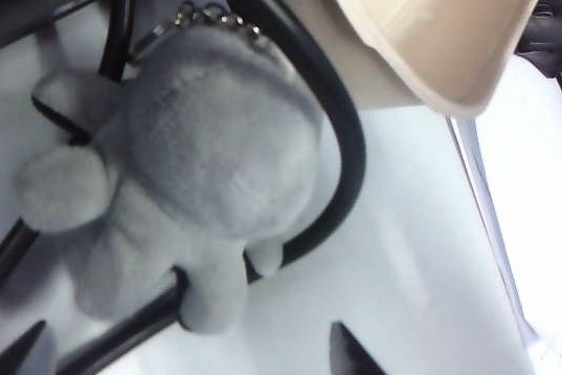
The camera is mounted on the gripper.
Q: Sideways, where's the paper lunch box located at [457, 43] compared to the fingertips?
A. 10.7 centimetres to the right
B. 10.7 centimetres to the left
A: A
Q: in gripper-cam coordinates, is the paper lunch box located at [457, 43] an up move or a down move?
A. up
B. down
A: A
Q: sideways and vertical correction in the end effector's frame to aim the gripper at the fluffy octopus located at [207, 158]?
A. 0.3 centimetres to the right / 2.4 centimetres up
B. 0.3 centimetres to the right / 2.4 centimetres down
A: A
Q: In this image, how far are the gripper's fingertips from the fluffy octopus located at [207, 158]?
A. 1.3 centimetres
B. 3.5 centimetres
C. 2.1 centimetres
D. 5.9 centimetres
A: B
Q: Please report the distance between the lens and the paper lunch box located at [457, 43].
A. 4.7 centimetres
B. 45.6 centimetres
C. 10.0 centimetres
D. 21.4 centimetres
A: D
